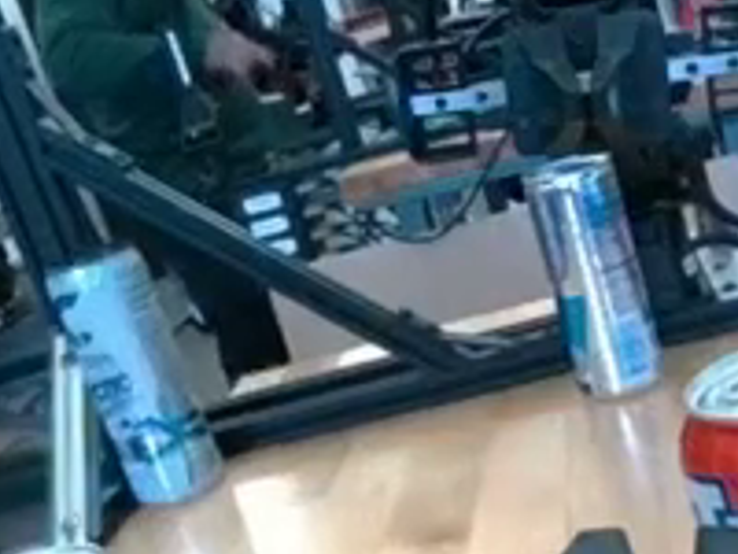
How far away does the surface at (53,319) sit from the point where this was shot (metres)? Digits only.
0.737

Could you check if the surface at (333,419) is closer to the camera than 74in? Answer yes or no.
yes

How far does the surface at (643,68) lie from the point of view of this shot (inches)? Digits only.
22.2

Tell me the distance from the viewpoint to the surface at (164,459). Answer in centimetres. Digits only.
74.2

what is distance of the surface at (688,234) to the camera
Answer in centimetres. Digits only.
74.0

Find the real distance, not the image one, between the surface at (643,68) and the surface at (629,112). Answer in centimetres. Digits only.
2.2

